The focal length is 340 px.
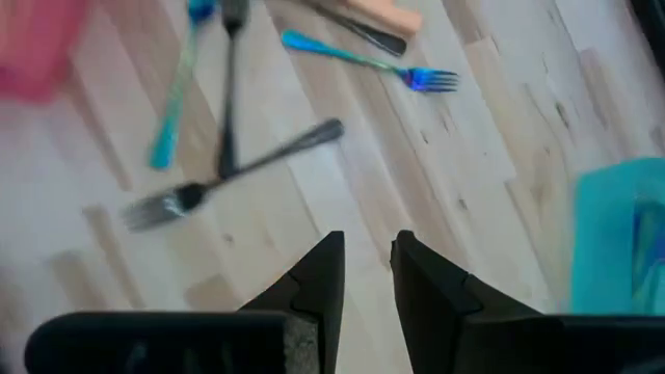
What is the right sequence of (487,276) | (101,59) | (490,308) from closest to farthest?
(490,308), (101,59), (487,276)

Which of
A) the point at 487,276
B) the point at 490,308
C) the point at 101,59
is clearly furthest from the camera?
the point at 487,276

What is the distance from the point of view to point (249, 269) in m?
0.308

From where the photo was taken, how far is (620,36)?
395 mm

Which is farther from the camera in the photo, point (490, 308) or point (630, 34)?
point (630, 34)

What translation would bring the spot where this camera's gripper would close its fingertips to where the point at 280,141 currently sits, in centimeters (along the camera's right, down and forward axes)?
(-6.3, -6.3, 21.0)

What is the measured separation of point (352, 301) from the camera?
1.063 ft

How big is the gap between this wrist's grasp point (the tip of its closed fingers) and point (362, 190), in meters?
0.223

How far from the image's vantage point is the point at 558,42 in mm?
380

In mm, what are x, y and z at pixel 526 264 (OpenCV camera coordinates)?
(206, 81, 359)

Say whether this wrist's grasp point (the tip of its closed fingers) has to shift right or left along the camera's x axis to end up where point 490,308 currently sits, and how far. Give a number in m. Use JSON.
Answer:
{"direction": "right", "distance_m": 0.018}

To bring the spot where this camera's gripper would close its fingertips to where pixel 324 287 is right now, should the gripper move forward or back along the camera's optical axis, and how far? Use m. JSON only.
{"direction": "back", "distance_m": 0.042}

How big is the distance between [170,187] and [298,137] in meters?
0.124

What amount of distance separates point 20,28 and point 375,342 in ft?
1.317

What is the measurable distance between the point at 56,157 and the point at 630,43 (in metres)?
0.620

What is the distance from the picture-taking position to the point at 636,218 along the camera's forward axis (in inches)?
14.76

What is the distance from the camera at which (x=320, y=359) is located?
0.063 meters

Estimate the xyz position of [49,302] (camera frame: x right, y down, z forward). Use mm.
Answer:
(-240, 96, 278)

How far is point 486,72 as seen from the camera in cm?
36.2

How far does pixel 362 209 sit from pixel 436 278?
10.13 inches

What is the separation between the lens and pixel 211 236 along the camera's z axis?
0.997 feet

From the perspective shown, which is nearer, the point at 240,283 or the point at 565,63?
the point at 240,283

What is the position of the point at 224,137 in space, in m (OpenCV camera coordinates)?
(-0.102, -0.047, 0.310)

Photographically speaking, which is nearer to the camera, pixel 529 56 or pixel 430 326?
pixel 430 326

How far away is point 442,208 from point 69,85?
1.193 ft

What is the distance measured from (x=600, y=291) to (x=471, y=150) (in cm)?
20.7

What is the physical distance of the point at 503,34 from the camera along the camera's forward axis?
368 mm
